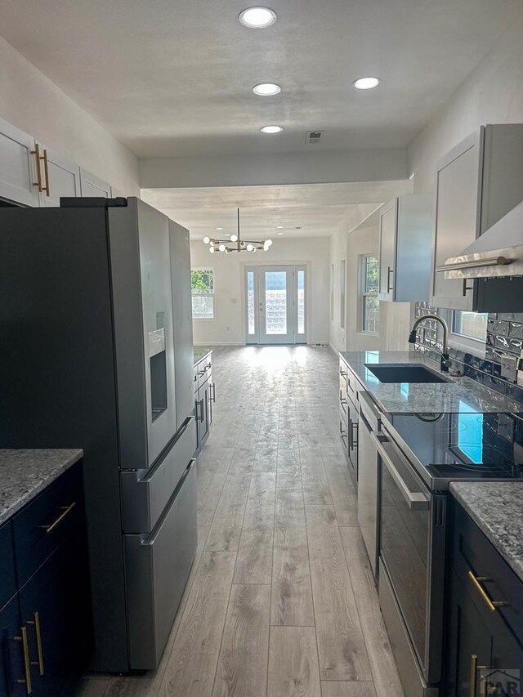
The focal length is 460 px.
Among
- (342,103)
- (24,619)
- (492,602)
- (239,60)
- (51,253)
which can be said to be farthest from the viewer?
(342,103)

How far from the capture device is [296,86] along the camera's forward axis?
2.83 metres

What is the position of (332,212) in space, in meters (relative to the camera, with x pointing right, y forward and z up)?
(1.11, 7.18, 2.14)

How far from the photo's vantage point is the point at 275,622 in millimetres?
2061

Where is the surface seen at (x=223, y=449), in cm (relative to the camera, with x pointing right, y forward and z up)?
(-35, 427, -95)

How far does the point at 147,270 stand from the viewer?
1652 millimetres

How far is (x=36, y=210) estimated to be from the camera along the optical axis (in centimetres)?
156

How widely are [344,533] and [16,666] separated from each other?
1.96 metres

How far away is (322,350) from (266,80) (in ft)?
26.2

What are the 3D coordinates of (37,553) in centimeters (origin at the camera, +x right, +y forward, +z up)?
(-66, 135, -61)

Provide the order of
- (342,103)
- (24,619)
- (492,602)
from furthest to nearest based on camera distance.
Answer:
(342,103)
(24,619)
(492,602)

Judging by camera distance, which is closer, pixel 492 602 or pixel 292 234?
pixel 492 602

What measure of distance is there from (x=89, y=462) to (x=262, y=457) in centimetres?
254

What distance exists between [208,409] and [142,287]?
298cm

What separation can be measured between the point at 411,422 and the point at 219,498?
1.85 meters

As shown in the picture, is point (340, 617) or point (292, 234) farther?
point (292, 234)

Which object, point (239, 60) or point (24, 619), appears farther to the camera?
point (239, 60)

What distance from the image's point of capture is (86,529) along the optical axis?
1700 millimetres

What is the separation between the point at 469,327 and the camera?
3.13m

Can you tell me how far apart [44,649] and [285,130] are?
357cm

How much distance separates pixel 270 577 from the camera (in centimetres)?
238

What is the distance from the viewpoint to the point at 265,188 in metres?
4.51

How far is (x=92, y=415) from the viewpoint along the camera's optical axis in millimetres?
1652
